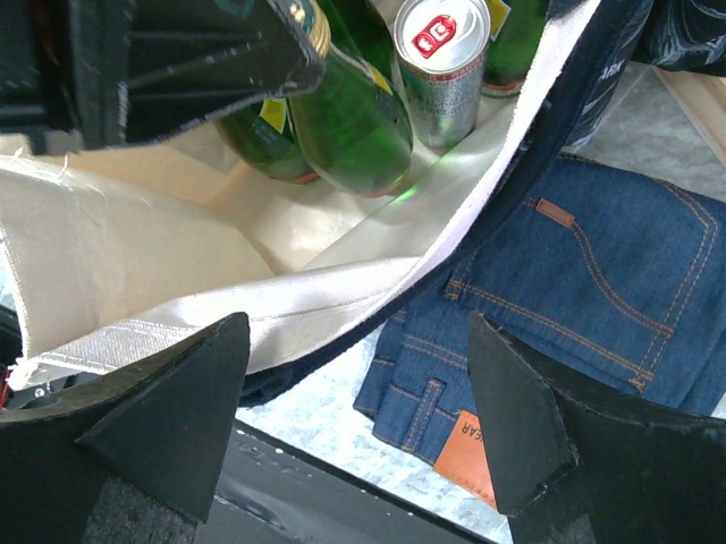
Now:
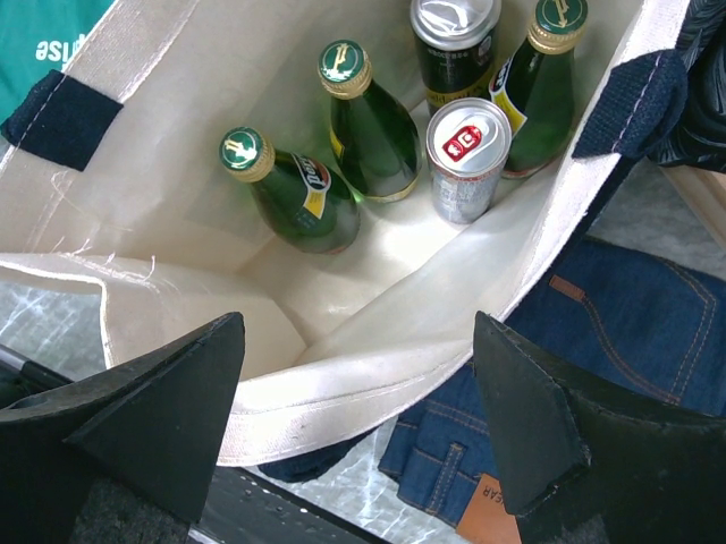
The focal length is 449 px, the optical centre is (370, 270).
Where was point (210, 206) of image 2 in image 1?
hidden
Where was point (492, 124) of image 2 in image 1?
[470, 12]
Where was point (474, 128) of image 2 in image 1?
[448, 17]
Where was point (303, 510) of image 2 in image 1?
[278, 451]
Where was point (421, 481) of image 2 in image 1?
[397, 418]
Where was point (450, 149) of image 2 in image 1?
[421, 43]
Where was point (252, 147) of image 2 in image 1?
hidden
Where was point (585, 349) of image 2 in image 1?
[574, 279]
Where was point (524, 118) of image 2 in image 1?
[508, 9]
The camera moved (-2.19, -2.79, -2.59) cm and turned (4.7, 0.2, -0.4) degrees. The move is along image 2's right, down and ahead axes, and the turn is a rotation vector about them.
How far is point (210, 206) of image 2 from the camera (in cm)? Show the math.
Same point in image 1: hidden, so can't triangulate
Depth by eye ≈ 30.3 cm
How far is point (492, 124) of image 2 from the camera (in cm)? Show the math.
Same point in image 1: (470, 12)
Lens distortion: small
Corrected for the turn = (470, 12) rotated by (-4.7, -0.2, 0.4) degrees = (466, 60)
Shift in y = 60 - 124 = -64 px
Pixels from centre = 60 - 270 = -210 px
Depth = (focal length * move down - pixels from centre * move ahead) / shift = (449 * (-2.79) - (-210) * (-2.59)) / (-64) = (-1252.71 - 543.9) / (-64) = -1796.61 / (-64) = 28.1 cm
